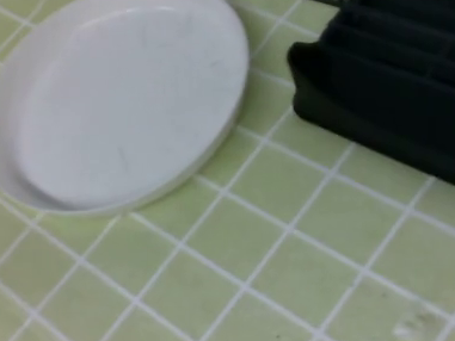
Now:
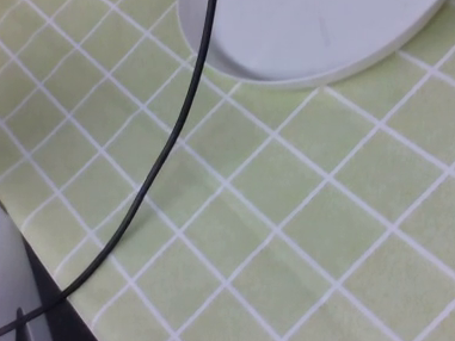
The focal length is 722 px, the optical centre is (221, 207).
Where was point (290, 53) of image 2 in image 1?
[93, 178]
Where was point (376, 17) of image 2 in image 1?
[171, 142]
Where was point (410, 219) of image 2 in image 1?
[213, 337]
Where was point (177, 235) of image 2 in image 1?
out of view
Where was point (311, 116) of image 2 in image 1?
[116, 240]
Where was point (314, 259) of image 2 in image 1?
out of view
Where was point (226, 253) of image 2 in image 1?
out of view
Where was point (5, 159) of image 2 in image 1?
out of view
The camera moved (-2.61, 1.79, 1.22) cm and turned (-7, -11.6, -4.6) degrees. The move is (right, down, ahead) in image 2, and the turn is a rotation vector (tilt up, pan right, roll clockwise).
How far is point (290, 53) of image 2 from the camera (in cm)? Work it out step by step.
In image 1: (93, 178)
Lens distortion: small
Corrected for the turn = (93, 178) rotated by (7, 11.6, 4.6) degrees = (246, 85)
Parallax in x = 246 - 290 = -44 px
Pixels from centre = 246 - 221 = 25 px
Depth = (focal length × move right - pixels from centre × move ahead) / parallax = (722 × (-2.61) - 25 × 1.22) / (-44) = (-1884.42 - 30.5) / (-44) = -1914.92 / (-44) = 43.5 cm
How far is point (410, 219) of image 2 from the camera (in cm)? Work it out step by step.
In image 1: (213, 337)
Lens distortion: small
Corrected for the turn = (213, 337) rotated by (7, 11.6, 4.6) degrees = (353, 254)
Parallax in x = 353 - 410 = -57 px
Pixels from centre = 353 - 221 = 132 px
Depth = (focal length × move right - pixels from centre × move ahead) / parallax = (722 × (-2.61) - 132 × 1.22) / (-57) = (-1884.42 - 161.04) / (-57) = -2045.46 / (-57) = 35.9 cm
